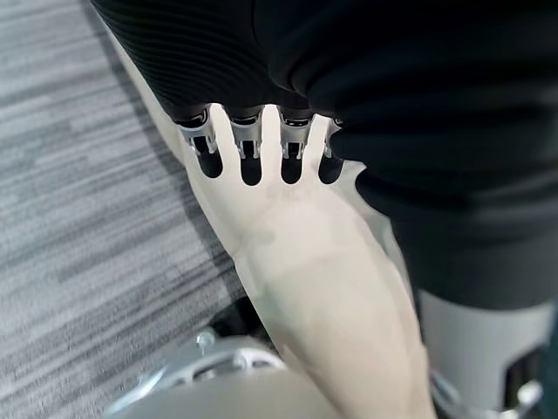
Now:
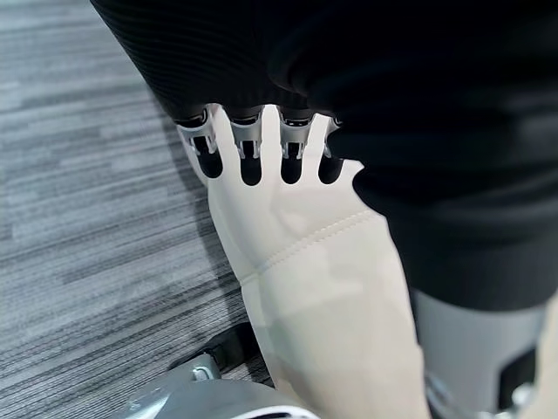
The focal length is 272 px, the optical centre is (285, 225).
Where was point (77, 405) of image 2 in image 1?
[91, 395]
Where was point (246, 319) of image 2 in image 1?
[244, 293]
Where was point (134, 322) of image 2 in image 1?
[136, 310]
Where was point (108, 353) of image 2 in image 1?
[115, 343]
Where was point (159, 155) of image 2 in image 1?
[135, 142]
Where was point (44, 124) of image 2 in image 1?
[12, 124]
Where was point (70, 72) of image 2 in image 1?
[29, 66]
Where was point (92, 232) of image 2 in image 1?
[79, 228]
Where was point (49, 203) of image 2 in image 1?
[30, 205]
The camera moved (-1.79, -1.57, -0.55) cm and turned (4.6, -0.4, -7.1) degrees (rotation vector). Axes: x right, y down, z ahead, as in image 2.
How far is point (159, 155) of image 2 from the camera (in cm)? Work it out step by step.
In image 1: (135, 142)
Lens distortion: small
Corrected for the turn = (135, 142) rotated by (-4.6, 0.4, 7.1) degrees = (151, 148)
Shift in x = 151 - 159 = -8 px, too small to triangulate
Depth by eye ~ 70.0 cm
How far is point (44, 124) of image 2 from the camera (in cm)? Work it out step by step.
In image 1: (12, 124)
Lens distortion: small
Corrected for the turn = (12, 124) rotated by (-4.6, 0.4, 7.1) degrees = (37, 117)
Shift in x = 37 - 44 = -7 px, too small to triangulate
Depth by eye ~ 65.5 cm
